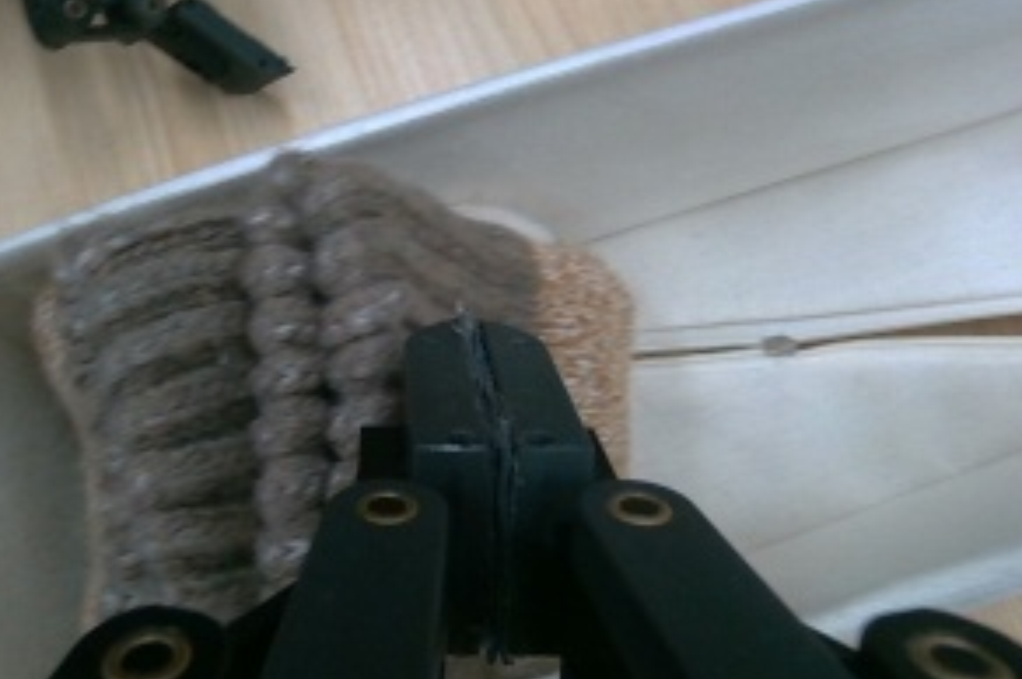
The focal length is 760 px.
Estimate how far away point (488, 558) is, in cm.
7.9
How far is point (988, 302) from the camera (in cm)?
21.9
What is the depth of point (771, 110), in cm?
18.3
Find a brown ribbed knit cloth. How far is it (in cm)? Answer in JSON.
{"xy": [229, 323], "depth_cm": 12.6}
